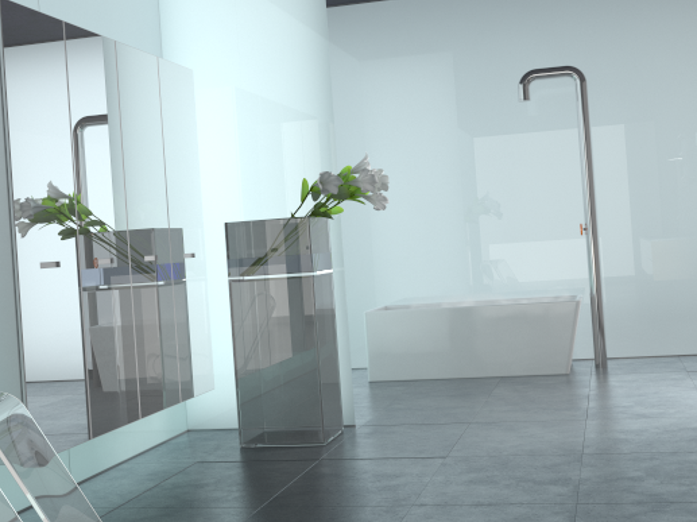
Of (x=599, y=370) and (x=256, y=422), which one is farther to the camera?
(x=599, y=370)

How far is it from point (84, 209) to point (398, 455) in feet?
7.99

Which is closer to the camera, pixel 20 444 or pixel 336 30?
pixel 20 444

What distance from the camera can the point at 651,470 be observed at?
6.40m

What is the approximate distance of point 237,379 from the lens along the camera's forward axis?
7876 millimetres

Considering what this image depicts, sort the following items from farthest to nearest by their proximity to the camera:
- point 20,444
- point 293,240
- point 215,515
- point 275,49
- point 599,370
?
point 599,370 > point 275,49 > point 293,240 > point 215,515 > point 20,444

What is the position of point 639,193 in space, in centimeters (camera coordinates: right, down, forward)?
(282, -66, 1181)

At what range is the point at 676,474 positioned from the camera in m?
6.26

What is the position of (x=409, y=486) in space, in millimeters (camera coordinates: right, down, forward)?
(316, 1184, 6348)

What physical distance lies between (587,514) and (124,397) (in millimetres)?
2656

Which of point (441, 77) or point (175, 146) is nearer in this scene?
point (175, 146)

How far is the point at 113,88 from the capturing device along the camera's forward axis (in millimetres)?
6819

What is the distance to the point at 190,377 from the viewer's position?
25.5 ft

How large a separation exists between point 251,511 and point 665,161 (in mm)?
7157

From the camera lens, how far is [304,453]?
7.52 meters

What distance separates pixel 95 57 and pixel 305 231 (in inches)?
74.2

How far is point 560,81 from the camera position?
39.2ft

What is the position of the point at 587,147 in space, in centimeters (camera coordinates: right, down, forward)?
(219, -105, 1117)

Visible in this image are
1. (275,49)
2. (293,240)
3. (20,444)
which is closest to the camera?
(20,444)

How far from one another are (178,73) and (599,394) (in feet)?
13.5

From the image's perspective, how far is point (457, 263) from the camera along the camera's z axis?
12.2 metres

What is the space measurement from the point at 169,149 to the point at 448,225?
16.6ft

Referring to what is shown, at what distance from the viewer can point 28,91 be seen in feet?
18.9
